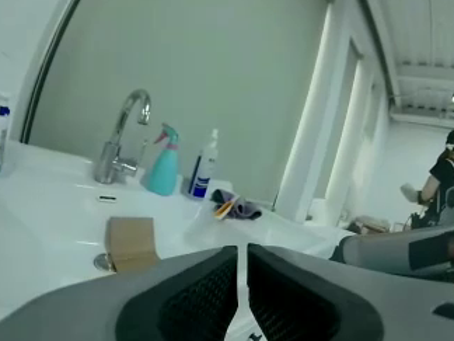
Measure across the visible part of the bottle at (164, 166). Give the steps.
True size ≈ 19.7 cm
Endpoints: (159, 194), (173, 128)
Size in pixels = √((173 − 159)² + (194 − 128)²) = 67 px
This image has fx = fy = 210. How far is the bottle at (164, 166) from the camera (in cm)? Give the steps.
Depth = focal length × true size / size in pixels = 210 × 19.7 / 67 = 61.7 cm
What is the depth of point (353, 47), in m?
2.198
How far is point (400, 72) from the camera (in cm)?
258.3
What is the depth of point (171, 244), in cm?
56.9
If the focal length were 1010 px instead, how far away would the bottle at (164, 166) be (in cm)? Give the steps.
Depth = focal length × true size / size in pixels = 1010 × 19.7 / 67 = 297.0 cm
